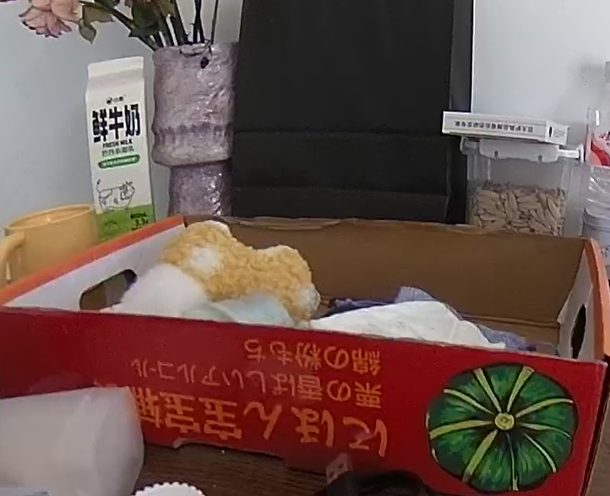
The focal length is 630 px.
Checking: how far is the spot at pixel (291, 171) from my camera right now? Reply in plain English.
Approximately 71.2cm.
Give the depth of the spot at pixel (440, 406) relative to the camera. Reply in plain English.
The spot at pixel (440, 406) sits about 23.4cm away.
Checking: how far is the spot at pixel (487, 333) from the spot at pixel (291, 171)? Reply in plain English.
~37.4cm
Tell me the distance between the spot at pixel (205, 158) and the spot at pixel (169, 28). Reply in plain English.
Around 17.5cm.
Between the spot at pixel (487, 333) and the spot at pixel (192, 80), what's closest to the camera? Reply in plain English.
The spot at pixel (487, 333), it seems.
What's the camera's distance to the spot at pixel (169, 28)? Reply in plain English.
Somewhere near 73.5cm.
